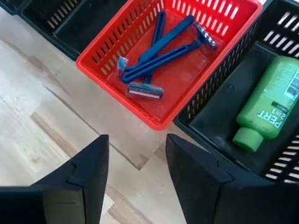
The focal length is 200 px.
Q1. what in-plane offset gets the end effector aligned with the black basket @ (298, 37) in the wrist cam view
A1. Right: 0.161 metres and up: 0.055 metres

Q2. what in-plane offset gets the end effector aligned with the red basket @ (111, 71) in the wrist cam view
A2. Left: 0.026 metres and up: 0.014 metres

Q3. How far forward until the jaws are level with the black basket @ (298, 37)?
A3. 0.115 metres

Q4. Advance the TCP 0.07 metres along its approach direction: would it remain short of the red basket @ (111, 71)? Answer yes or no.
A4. Yes

